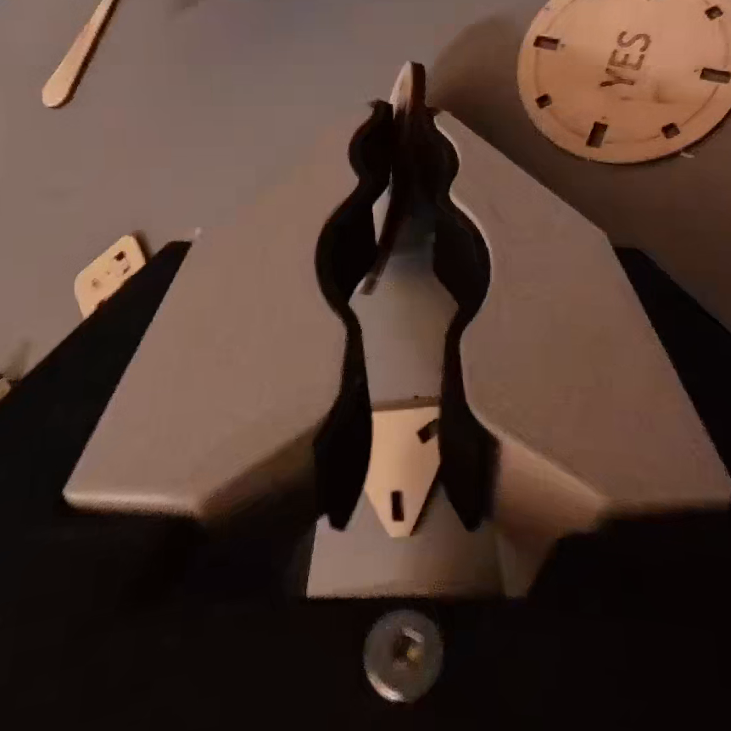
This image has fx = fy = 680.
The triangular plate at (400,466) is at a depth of 16.4 cm.
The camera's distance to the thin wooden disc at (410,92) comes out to 14.0 cm.
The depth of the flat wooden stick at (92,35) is 22.2 cm.
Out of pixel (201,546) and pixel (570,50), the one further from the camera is pixel (570,50).
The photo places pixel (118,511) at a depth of 7.1 cm.
